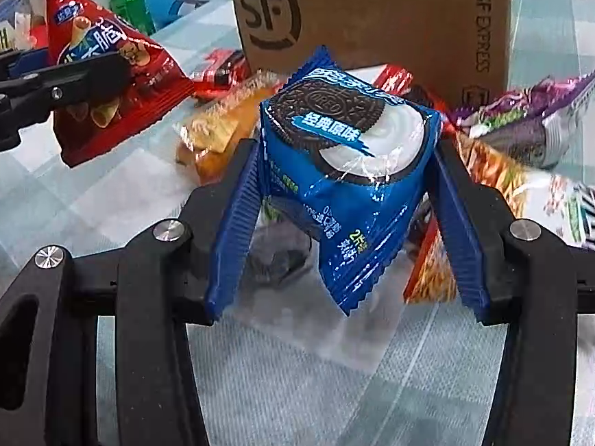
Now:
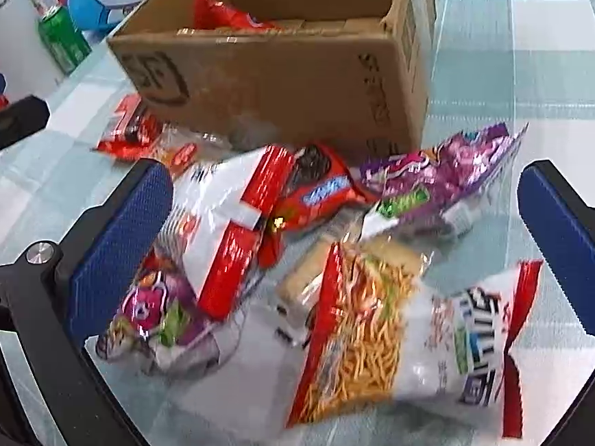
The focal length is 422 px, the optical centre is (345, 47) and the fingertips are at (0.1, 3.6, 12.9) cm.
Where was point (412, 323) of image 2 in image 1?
[532, 190]
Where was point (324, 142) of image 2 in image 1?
[426, 86]
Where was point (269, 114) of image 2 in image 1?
[378, 52]
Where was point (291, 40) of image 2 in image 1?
out of view
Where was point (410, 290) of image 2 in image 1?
[526, 167]
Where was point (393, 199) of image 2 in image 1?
[495, 116]
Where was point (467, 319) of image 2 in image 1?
[577, 194]
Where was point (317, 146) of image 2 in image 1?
[420, 87]
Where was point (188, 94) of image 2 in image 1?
[298, 34]
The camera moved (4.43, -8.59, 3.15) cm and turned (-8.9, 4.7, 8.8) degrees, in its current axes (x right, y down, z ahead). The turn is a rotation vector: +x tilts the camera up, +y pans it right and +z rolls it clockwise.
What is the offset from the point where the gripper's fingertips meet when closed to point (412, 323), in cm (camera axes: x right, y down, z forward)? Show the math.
Same point in image 1: (532, 190)
Lens distortion: too large to triangulate
Depth ≈ 13.6 cm
Right of the camera ≈ 2.6 cm
Down from the camera ≈ 10.6 cm
From the fingertips = (right, down, depth) - fingertips = (2.6, 10.6, 13.6) - (0.1, 3.6, 12.9) = (2.5, 7.0, 0.7) cm
Would closing now pinch that exact spot? no
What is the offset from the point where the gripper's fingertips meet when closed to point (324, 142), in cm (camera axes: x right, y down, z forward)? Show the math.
Same point in image 1: (426, 86)
Lens distortion: small
Without the rotation = (426, 86) rotated by (8.9, -4.7, -8.8) degrees = (391, 10)
Disparity in y = 10 - 142 = -132 px
Pixels from centre = 10 - 47 = -37 px
Depth = (focal length × move down - pixels from centre × move ahead) / disparity = (422 × (-8.59) - (-37) × 3.15) / (-132) = (-3624.98 - (-116.55)) / (-132) = -3508.43 / (-132) = 26.6 cm
Right of the camera = (x - centre x) × depth / focal length = (324 - 345) × 26.6 / 422 = -1.3 cm
Down from the camera = (y - centre y) × depth / focal length = (142 - 47) × 26.6 / 422 = 6.0 cm
From the fingertips = (right, down, depth) - fingertips = (-1.3, 6.0, 26.6) - (0.1, 3.6, 12.9) = (-1.4, 2.4, 13.7) cm
Would closing now pinch that exact spot? no
